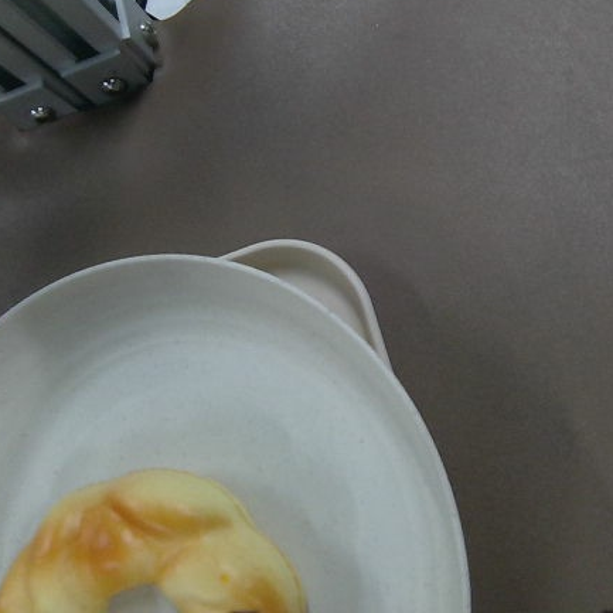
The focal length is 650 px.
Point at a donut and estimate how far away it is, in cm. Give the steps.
Pixel: (166, 528)
Edge pixels: (148, 470), (148, 583)
Span in pixels = 583 - 470 = 113 px
Actual span ≈ 3.3 cm
Distance from the camera = focal length · actual span / span in pixels = 650 · 3.3 / 113 = 19.0 cm
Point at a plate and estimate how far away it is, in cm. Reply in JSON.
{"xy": [179, 361], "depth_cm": 23.2}
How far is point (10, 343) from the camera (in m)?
0.230
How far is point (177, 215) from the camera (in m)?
0.254
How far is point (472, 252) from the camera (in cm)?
22.8
